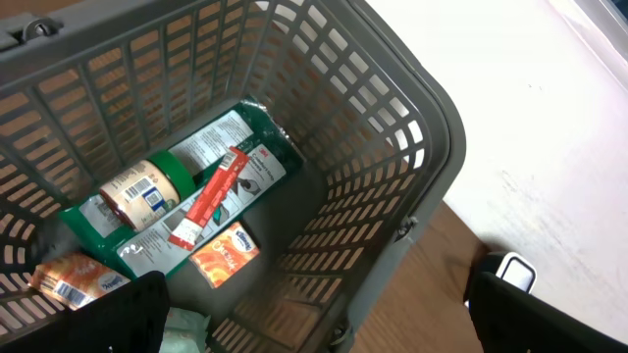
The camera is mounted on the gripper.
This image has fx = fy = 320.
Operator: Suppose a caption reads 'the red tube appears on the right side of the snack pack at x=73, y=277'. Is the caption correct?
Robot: yes
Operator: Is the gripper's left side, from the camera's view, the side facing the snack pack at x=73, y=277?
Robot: yes
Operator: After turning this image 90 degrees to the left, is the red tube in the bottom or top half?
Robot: bottom
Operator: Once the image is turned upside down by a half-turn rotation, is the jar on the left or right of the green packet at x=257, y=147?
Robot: right
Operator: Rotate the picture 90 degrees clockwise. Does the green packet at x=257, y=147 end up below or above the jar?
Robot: below
